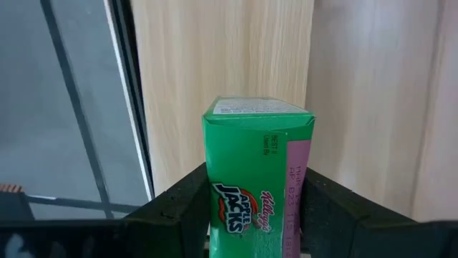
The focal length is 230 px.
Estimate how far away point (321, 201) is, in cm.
7.5
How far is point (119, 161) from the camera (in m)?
1.468
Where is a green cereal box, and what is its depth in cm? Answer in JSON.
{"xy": [258, 128], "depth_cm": 7.7}
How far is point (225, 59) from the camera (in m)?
0.251
